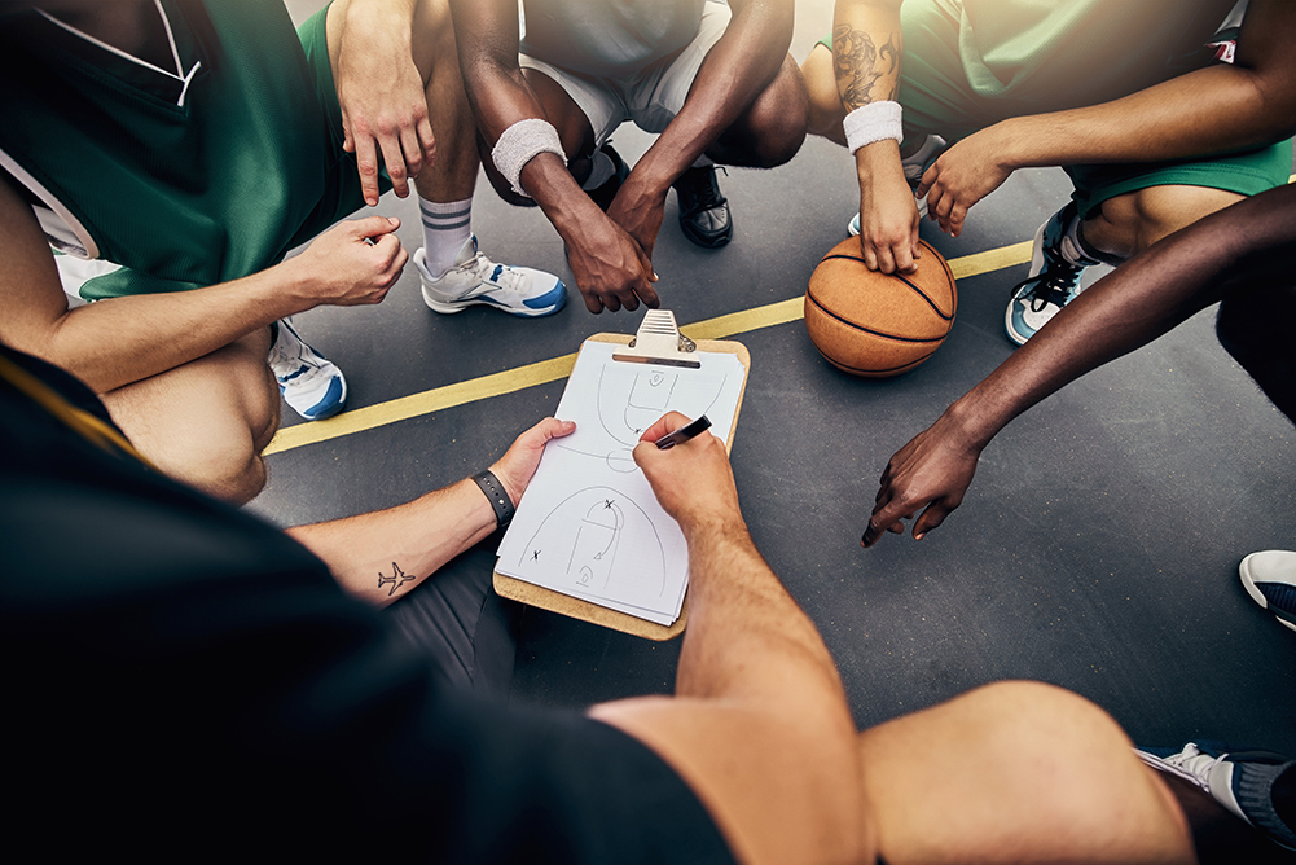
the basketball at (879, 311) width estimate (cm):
21.4
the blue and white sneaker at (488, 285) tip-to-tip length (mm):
256
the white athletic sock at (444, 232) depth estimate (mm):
1113
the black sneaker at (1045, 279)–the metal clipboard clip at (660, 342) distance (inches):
26.1
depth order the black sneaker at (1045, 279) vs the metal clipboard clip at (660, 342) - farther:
black sneaker
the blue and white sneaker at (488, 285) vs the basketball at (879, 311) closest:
basketball
